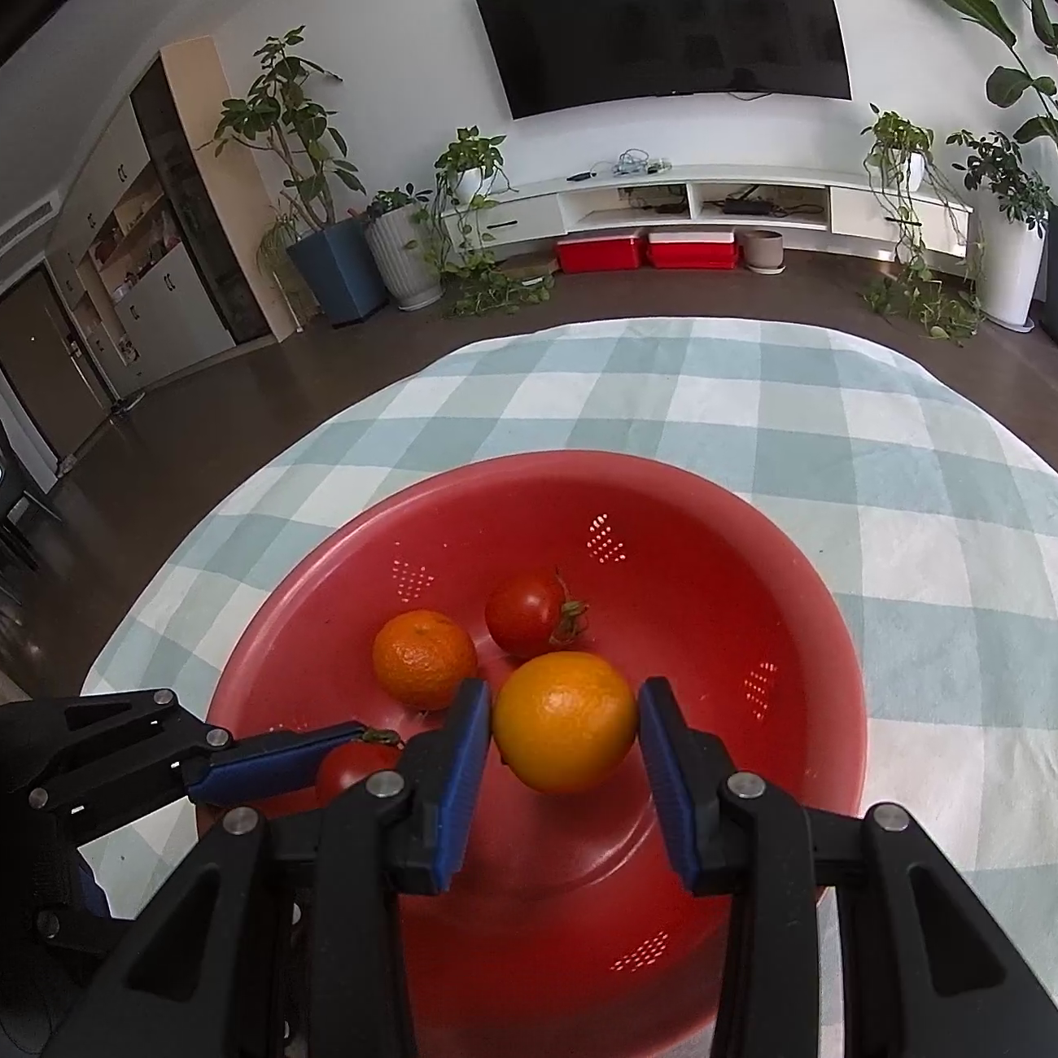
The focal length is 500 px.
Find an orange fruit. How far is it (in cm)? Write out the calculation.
Location: (562, 714)
Edge pixels: (513, 771), (615, 670)
Size in the image = sqrt((615 - 513)^2 + (771 - 670)^2) = 144 px
Real size: about 3.5 cm
Distance from the camera = focal length * real size / size in the image = 500 * 3.5 / 144 = 12.2 cm
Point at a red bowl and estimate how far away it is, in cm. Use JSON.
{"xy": [567, 938], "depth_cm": 11.2}
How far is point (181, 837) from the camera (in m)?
0.160
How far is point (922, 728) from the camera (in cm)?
13.6
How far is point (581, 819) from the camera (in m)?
0.148
